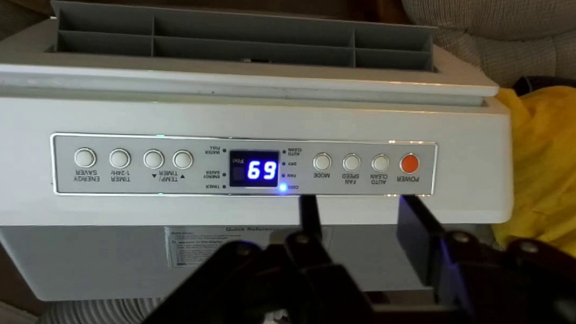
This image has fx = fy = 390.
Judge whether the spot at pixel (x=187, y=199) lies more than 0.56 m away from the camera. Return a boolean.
False
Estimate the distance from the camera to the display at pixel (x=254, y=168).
The depth is 0.326 m.
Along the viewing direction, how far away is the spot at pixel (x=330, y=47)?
Close to 0.372 m.
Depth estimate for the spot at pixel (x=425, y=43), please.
Close to 0.392 m.
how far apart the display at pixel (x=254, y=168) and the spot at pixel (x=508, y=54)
I get 0.603 m.
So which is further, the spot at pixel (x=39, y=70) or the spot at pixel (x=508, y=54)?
It's the spot at pixel (x=508, y=54).
